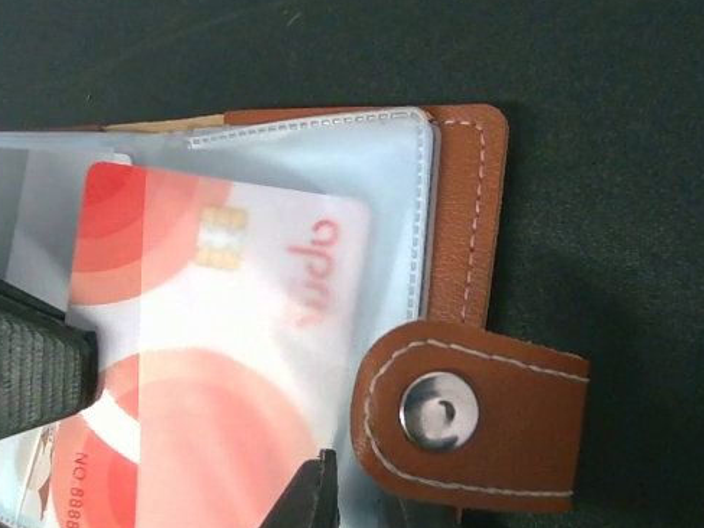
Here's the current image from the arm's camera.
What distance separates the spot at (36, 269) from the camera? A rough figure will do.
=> 13 centimetres
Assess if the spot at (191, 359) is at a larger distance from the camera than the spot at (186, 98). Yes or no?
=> no
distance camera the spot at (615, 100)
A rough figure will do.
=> 9 centimetres
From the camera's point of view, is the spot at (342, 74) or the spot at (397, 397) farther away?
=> the spot at (342, 74)
